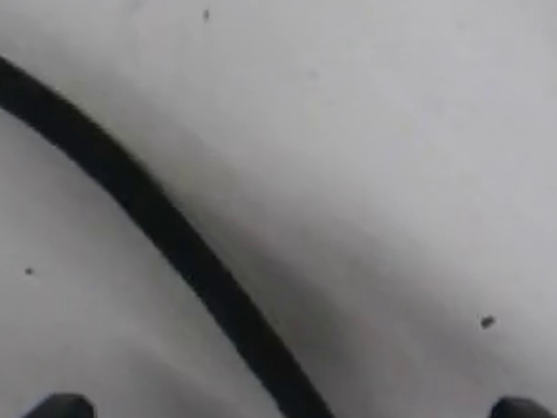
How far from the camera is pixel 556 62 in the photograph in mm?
161

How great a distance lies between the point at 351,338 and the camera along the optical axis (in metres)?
0.165

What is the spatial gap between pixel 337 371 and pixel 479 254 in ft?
0.105

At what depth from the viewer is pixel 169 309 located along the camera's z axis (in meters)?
0.162

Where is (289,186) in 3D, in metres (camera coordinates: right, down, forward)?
(0.002, -0.004, 0.160)

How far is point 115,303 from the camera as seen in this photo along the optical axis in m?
0.161

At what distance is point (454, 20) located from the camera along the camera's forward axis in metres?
0.158

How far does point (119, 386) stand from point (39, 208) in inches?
1.33

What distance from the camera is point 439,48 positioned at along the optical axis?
15.9cm

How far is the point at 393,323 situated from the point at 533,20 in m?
0.056

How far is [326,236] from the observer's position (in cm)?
16.2

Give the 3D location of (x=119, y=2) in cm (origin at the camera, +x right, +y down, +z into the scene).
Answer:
(-2.6, -3.3, 15.3)

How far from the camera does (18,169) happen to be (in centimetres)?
15.6

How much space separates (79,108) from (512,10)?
0.073m
